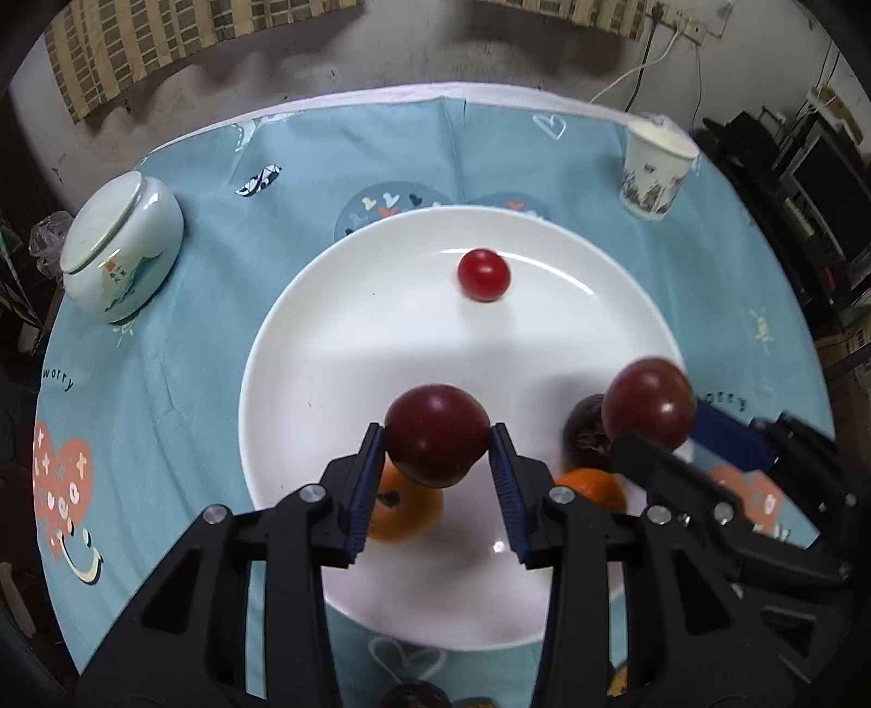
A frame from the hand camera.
How wide should I open the fingers to get around the brown round fruit at [436, 428]? Measure in mm. No need to be exact. Say it as you would aloud.
thirty-six millimetres
Pick the nearer of the white plate and the brown round fruit at [436, 428].
the brown round fruit
I'm wondering how far the paper cup at [660, 156] is from the brown round fruit at [436, 428]. Measure in mm. No need to be exact. Say it as you would aloud.
two hundred eighty millimetres
